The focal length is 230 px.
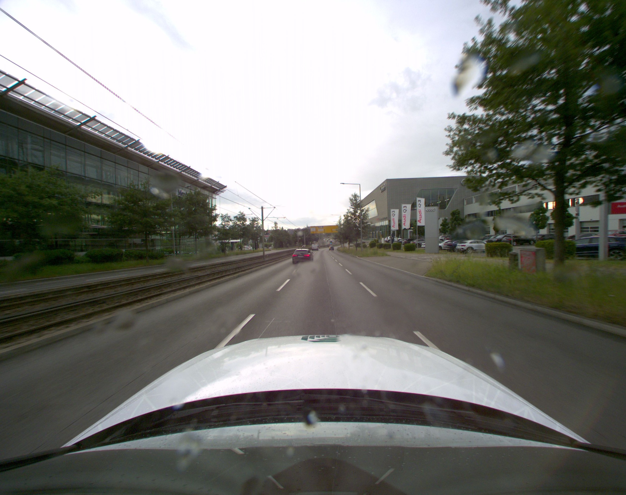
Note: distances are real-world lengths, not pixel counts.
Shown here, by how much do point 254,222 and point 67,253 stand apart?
174ft

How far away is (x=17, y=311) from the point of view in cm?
644

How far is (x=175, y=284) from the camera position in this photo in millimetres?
11323

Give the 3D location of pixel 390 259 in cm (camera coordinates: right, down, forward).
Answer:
(737, 130, 2353)

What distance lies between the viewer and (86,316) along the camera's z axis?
5.60 m

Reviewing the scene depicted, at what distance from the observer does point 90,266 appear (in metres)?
23.7

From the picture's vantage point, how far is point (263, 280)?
36.3 feet

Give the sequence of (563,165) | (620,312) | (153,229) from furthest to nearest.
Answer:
(153,229)
(563,165)
(620,312)

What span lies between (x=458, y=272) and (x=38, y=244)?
93.5 ft

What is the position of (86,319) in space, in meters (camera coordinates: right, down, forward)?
(-5.30, 1.67, 5.39)

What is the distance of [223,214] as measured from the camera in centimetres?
5322

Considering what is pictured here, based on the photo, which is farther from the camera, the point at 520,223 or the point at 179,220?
the point at 520,223

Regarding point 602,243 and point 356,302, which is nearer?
point 356,302

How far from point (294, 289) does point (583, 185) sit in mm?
8180

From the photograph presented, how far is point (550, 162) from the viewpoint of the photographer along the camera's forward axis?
5643 millimetres

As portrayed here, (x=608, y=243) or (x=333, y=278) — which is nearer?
(x=333, y=278)

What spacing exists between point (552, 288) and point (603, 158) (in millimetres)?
3147

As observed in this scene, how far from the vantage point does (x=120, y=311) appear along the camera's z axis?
5450 millimetres

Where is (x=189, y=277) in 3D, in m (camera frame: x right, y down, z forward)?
(-7.49, 1.79, 13.75)

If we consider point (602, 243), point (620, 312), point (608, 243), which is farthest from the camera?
point (608, 243)

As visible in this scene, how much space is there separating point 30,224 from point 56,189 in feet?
12.6

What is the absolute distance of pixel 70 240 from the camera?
2094cm

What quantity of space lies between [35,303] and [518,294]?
47.5 ft
